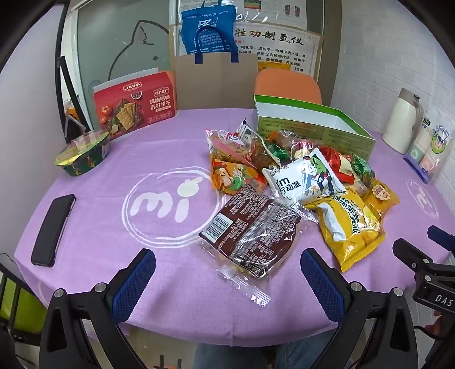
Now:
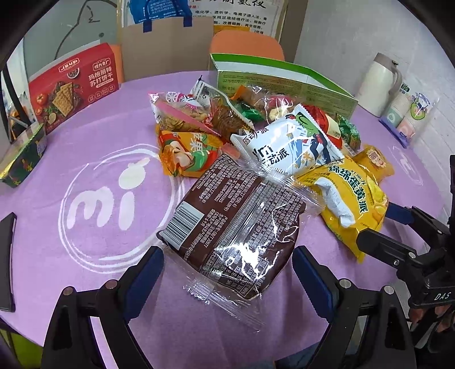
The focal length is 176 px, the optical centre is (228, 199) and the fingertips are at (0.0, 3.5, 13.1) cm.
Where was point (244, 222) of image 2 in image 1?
[259, 227]
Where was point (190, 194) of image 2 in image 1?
[224, 208]
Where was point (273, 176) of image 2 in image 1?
[280, 199]
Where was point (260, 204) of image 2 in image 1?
[269, 216]
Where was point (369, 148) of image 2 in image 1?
[376, 184]
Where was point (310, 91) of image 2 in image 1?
[332, 134]
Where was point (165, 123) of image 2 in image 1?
[216, 154]
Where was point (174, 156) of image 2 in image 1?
[221, 178]
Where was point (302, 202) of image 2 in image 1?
[299, 216]
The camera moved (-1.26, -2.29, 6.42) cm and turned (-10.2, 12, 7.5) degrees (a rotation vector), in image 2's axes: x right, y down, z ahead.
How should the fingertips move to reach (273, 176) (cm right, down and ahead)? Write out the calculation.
Same point in image 1: (280, 199)
Lens distortion: too large to triangulate
Depth: about 13.0 cm
Right of the camera = (x - centre x) * depth / focal length = (273 - 228) * 13.0 / 176 = 3.3 cm
Down from the camera = (y - centre y) * depth / focal length = (176 - 199) * 13.0 / 176 = -1.7 cm
Offset = (right, down, depth) - fingertips = (3.3, -1.7, 13.0) - (0.0, 3.5, 13.1) = (3.3, -5.2, -0.1) cm
Between the fingers? no
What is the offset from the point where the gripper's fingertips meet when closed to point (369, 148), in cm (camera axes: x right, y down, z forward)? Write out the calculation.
Same point in image 1: (376, 184)
Lens distortion: noticeable, but triangulation still works here
Corrected for the turn = (376, 184) rotated by (10.2, -12, -7.5) degrees = (321, 141)
Disparity in x = 321 - 369 = -48 px
Pixels from centre = 321 - 228 = 93 px
Depth = (focal length * move right - pixels from centre * move ahead) / disparity = (176 * (-1.26) - 93 * 6.42) / (-48) = (-221.76 - 597.06) / (-48) = -818.82 / (-48) = 17.1 cm
Right of the camera: about 19.0 cm
Down from the camera: about -6.8 cm
Offset = (right, down, depth) - fingertips = (19.0, -6.8, 17.1) - (0.0, 3.5, 13.1) = (19.0, -10.3, 4.0) cm
Between the fingers? no
